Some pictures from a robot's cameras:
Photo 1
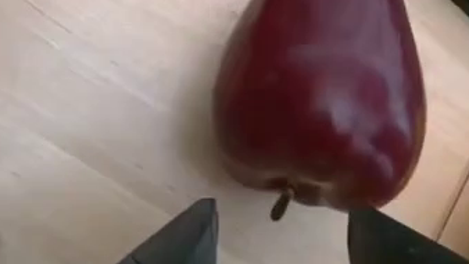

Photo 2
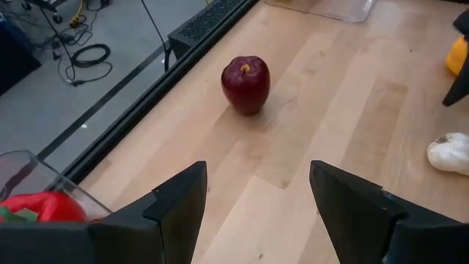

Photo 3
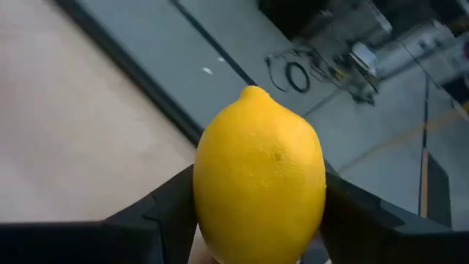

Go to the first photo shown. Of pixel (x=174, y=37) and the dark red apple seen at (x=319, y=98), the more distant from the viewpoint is pixel (x=174, y=37).
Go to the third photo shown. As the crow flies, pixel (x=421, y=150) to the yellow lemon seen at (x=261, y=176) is 354.2 cm.
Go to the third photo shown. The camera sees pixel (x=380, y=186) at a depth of 210.3 cm.
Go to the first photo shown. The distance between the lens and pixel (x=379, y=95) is 13.2 cm.
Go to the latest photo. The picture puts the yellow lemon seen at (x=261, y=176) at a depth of 7.1 cm.
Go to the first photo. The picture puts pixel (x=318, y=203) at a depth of 14.8 cm.
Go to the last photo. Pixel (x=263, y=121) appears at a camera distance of 7.6 cm.
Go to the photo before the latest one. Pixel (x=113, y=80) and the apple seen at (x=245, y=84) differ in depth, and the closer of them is the apple seen at (x=245, y=84).
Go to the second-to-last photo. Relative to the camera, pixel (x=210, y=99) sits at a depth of 40.0 cm.
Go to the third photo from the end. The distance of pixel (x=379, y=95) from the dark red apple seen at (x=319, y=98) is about 1.9 cm.
